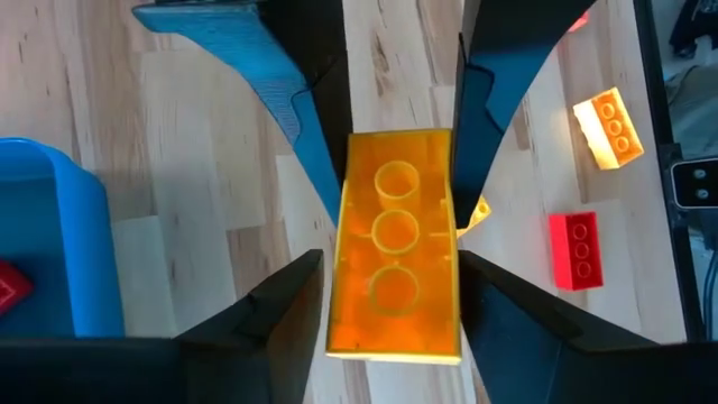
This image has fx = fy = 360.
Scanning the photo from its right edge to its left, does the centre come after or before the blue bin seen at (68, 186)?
before
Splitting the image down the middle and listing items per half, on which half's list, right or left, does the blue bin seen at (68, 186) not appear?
right
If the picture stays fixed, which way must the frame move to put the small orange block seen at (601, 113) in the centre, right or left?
right
